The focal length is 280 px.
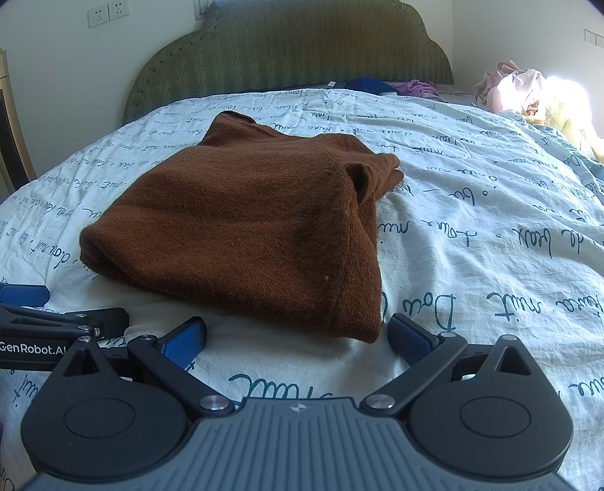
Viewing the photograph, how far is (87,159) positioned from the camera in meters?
0.397

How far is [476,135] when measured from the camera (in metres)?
0.371

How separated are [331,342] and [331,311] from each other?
0.075 feet

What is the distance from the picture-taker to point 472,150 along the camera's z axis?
32.5 centimetres

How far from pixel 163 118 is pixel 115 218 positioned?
51.0 cm

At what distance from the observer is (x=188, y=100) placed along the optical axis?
65.8 centimetres

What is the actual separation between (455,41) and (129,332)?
8.159 ft

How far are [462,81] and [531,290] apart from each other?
225.0cm

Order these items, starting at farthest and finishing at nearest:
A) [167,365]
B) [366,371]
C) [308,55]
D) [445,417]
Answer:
[308,55], [366,371], [167,365], [445,417]

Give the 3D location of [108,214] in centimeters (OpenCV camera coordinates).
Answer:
(-13.4, -2.8, 16.6)

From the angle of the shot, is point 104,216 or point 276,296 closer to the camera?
point 276,296

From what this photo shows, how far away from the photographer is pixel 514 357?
67 mm

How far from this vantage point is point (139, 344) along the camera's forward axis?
79 millimetres

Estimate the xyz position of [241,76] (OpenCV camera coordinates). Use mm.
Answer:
(-240, -746, 1009)

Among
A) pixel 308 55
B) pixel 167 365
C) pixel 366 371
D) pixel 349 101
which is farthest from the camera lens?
pixel 308 55

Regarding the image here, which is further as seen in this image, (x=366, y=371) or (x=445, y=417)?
(x=366, y=371)

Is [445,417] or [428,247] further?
[428,247]

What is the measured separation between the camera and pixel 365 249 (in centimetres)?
13.4

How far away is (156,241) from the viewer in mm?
158

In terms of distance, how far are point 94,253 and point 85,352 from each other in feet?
0.371

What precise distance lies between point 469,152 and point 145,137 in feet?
1.811

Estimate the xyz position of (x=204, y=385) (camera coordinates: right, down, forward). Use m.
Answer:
(-0.023, 0.033, 0.063)

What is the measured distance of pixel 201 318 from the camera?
13.7 cm
